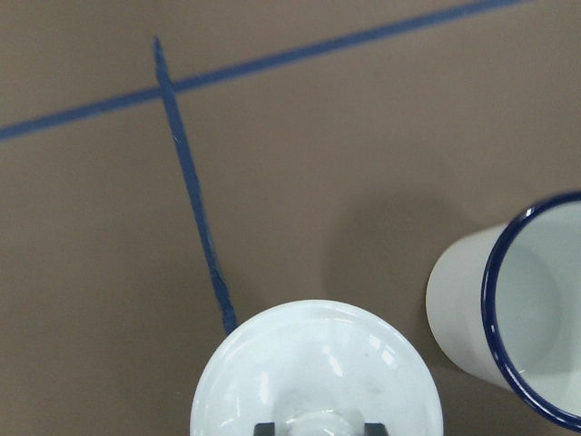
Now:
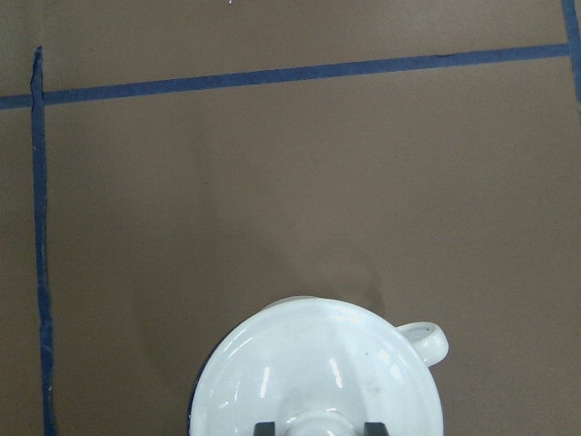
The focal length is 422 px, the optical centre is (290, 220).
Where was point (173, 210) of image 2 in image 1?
[332, 172]
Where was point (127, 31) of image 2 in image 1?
[244, 10]
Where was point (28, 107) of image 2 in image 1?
[159, 98]
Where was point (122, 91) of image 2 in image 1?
[253, 67]
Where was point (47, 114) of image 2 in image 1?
[179, 102]
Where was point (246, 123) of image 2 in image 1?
[382, 76]
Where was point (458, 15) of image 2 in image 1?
out of view
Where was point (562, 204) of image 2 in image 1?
out of view
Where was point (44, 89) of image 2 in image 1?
[171, 76]
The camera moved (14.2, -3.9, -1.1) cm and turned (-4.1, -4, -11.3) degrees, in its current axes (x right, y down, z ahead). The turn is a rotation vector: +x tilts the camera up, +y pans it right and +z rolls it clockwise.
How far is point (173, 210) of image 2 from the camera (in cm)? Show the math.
Match in image 1: (332, 172)
Lens distortion: small
Corrected for the turn = (332, 172) rotated by (4.1, 4, 11.3) degrees = (374, 153)
Shift in x = 374 − 173 = 201 px
Pixels from centre = 374 − 290 = 84 px
Depth = (focal length × move right − pixels from centre × move ahead) ÷ shift = (422 × 14.2 − 84 × (-1.1)) ÷ 201 = (5992.4 − (-92.4)) ÷ 201 = 6084.8 ÷ 201 = 30.3 cm
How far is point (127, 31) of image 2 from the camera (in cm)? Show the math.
Match in image 1: (244, 10)
Lens distortion: small
Corrected for the turn = (244, 10) rotated by (4.1, 4, 11.3) degrees = (319, -31)
Shift in x = 319 − 127 = 192 px
Pixels from centre = 319 − 290 = 29 px
Depth = (focal length × move right − pixels from centre × move ahead) ÷ shift = (422 × 14.2 − 29 × (-1.1)) ÷ 192 = (5992.4 − (-31.9)) ÷ 192 = 6024.3 ÷ 192 = 31.4 cm
